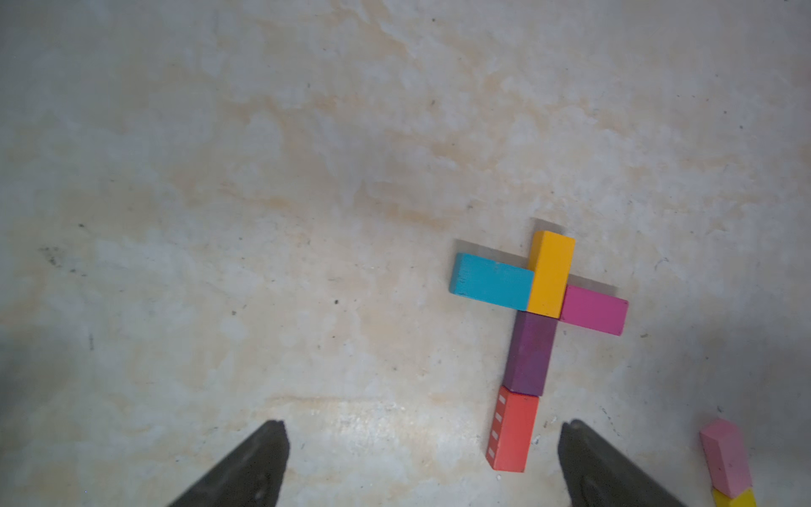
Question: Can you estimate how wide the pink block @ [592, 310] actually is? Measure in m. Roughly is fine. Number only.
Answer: 0.03

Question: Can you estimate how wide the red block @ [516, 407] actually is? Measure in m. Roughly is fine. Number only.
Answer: 0.03

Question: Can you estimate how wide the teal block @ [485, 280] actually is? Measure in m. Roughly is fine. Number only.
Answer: 0.03

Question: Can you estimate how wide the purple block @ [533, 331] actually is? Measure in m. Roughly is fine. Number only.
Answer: 0.03

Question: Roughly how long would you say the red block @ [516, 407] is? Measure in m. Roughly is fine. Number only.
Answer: 0.06

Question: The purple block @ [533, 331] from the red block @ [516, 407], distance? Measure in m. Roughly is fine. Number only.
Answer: 0.06

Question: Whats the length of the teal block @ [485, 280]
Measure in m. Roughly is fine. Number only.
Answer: 0.06

